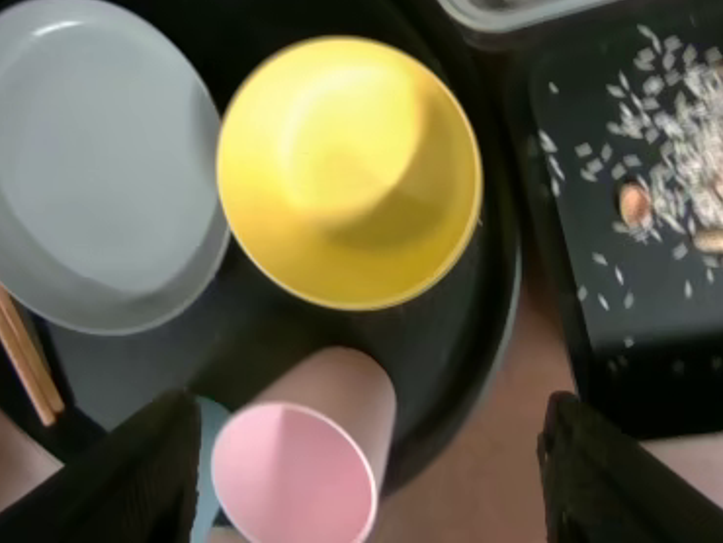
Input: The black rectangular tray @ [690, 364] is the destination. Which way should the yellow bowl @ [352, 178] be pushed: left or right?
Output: right
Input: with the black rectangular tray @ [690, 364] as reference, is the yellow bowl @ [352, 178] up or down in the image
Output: up
